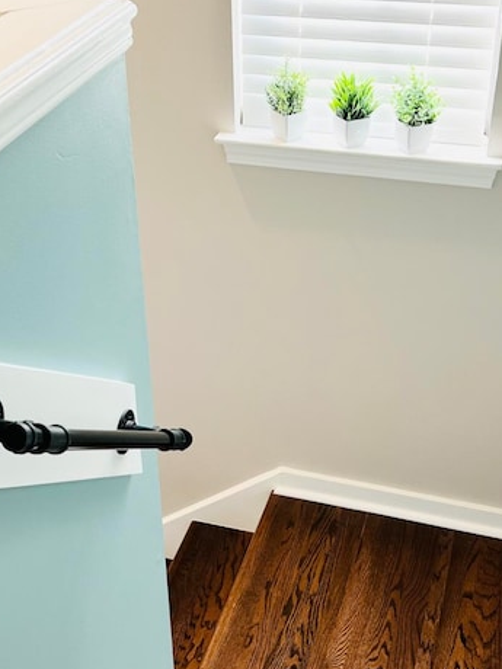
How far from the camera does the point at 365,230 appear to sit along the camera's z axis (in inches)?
100

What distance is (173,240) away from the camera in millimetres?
2741

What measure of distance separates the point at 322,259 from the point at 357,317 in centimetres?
19

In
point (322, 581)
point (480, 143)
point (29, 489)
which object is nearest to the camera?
point (29, 489)

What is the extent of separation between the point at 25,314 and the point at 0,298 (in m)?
0.07

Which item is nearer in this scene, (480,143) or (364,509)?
(480,143)

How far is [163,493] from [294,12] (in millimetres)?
1651

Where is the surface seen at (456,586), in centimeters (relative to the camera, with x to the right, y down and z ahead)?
(56, 69, 276)

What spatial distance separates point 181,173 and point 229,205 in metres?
0.15

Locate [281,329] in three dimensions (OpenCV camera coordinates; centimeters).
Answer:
(8, -1, 279)

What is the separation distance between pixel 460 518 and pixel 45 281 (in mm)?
1993

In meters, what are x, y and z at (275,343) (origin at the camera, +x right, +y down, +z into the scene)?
(0.07, 0.03, 2.83)

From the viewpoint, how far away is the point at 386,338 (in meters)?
2.70

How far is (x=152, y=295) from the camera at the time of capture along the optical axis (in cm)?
288

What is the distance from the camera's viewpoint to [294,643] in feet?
8.55

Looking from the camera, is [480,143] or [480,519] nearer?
[480,143]

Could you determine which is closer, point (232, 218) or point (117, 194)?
point (117, 194)

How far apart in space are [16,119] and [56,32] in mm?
169

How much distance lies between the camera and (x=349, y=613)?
268 centimetres

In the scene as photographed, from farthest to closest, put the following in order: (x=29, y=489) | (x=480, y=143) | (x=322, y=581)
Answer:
1. (x=322, y=581)
2. (x=480, y=143)
3. (x=29, y=489)

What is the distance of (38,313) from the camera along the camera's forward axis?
1252 millimetres

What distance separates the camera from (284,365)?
9.37 feet

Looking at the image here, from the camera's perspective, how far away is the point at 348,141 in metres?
2.39
